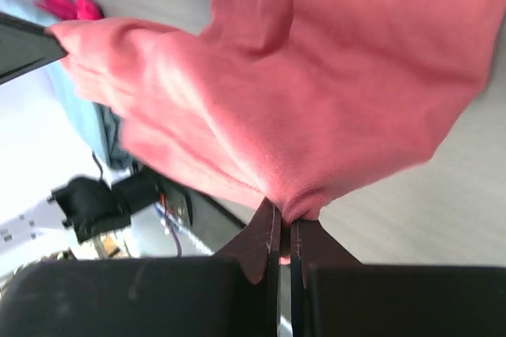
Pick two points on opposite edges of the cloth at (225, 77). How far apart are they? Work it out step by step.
Actual size ~ 25.8 cm
Opposite edges: (72, 77), (486, 77)
Size in the image = 486 - 72 = 414 px
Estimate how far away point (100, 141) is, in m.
0.55
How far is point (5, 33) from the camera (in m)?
0.23
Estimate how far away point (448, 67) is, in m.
0.20
